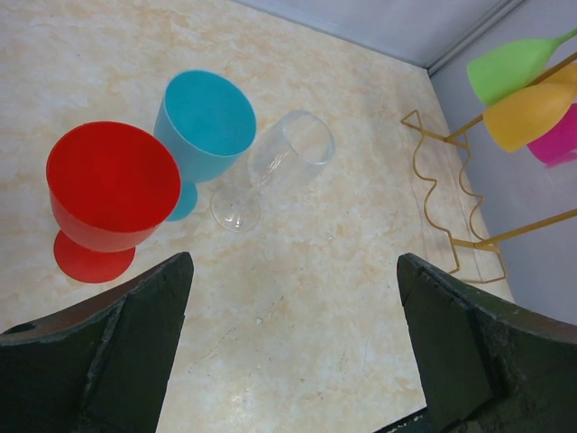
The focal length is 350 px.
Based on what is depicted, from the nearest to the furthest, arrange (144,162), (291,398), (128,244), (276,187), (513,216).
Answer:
1. (128,244)
2. (144,162)
3. (276,187)
4. (291,398)
5. (513,216)

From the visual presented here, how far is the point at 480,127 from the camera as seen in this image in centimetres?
85.3

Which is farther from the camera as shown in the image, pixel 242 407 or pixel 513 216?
pixel 513 216

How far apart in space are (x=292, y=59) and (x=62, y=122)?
0.399m

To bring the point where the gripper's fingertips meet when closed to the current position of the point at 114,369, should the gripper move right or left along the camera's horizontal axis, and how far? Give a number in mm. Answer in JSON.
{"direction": "left", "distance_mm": 45}

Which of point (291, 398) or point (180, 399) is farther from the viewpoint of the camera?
point (291, 398)

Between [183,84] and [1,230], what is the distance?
0.220m

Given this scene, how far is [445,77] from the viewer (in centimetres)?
92.8

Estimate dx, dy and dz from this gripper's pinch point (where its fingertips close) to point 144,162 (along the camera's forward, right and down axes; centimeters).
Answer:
(12.2, -11.6, -6.1)

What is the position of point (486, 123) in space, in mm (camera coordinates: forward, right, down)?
(549, 304, -148)

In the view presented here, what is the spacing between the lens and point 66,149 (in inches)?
9.09

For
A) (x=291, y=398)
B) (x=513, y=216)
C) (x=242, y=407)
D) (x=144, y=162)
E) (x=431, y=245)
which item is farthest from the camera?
(x=513, y=216)

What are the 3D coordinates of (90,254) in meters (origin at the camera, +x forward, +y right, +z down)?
(0.352, -0.204, 0.038)

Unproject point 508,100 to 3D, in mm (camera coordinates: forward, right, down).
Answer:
(526, 326, -176)

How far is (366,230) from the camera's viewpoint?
577 mm

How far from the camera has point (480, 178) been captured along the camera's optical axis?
33.66 inches

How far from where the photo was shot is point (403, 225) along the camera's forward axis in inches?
24.78

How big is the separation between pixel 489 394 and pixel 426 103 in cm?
87.2

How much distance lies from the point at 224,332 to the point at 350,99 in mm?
497

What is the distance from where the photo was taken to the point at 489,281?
0.705 meters

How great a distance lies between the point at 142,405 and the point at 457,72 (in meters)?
1.021

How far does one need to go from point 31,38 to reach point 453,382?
0.529 metres

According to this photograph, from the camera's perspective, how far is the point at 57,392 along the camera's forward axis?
6.6 cm

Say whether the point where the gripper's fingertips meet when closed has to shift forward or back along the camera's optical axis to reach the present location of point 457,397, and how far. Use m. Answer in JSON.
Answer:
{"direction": "back", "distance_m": 0.055}

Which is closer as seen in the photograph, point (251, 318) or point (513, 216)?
point (251, 318)

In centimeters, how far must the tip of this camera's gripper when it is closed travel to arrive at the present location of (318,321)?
34.2

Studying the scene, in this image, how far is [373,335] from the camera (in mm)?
507
